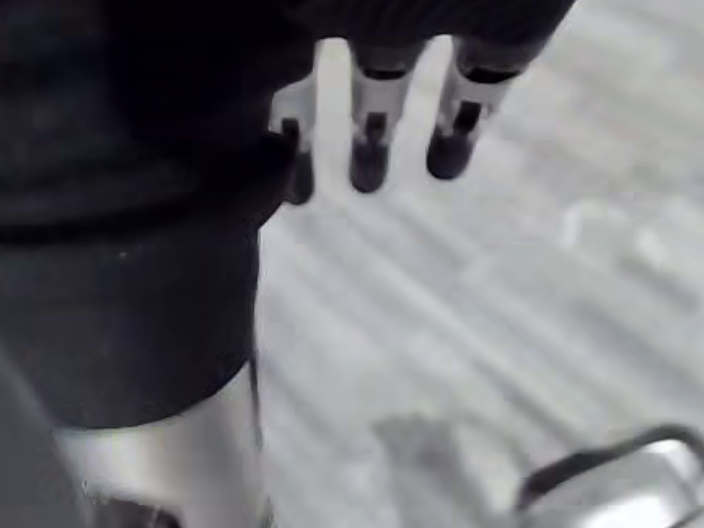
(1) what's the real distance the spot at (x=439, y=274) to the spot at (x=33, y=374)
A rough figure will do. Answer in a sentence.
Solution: The distance from the spot at (x=439, y=274) to the spot at (x=33, y=374) is 584 millimetres.
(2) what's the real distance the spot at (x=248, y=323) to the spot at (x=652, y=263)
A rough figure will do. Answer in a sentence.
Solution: The distance from the spot at (x=248, y=323) to the spot at (x=652, y=263) is 592 millimetres.
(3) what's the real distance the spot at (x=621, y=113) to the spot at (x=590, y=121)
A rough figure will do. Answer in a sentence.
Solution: The distance from the spot at (x=621, y=113) to the spot at (x=590, y=121) is 35 millimetres.
